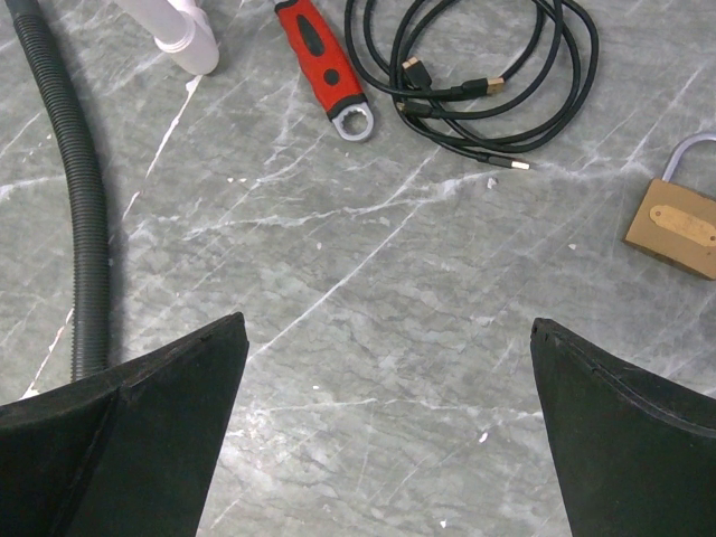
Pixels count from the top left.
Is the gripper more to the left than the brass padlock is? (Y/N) Y
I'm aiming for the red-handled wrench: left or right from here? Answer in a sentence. In the photo, the red-handled wrench is found to the left of the gripper.
